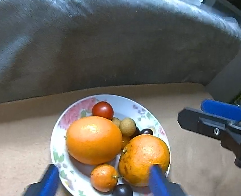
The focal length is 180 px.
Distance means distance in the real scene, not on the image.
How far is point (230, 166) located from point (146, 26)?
1.118 ft

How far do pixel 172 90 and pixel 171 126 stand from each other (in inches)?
3.55

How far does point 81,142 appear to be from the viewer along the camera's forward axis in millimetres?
200

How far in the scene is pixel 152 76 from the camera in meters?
0.346

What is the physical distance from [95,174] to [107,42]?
175mm

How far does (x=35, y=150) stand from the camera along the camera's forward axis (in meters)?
0.225

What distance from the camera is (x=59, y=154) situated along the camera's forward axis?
0.693 ft

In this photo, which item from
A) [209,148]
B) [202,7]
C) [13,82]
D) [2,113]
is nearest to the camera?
[13,82]

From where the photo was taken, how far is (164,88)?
373mm

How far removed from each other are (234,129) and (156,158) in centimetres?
11.6

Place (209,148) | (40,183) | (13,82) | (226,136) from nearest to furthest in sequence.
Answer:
(40,183) → (226,136) → (13,82) → (209,148)

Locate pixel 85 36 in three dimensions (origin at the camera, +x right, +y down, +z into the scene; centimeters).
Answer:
(-4.2, -7.9, 21.0)

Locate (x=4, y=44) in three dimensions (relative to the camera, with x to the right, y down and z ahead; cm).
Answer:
(-13.3, -6.9, 16.7)

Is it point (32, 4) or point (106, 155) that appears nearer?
point (32, 4)

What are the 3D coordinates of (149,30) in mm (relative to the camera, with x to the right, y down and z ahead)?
(43, -101, 247)

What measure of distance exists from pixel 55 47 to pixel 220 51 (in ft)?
1.123

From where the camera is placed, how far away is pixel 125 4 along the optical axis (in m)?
0.200

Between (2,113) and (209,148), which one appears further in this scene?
(209,148)

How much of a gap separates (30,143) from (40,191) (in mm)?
179

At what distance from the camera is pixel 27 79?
21.4cm

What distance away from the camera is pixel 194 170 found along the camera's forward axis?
28.5 centimetres

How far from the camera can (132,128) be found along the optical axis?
257 millimetres
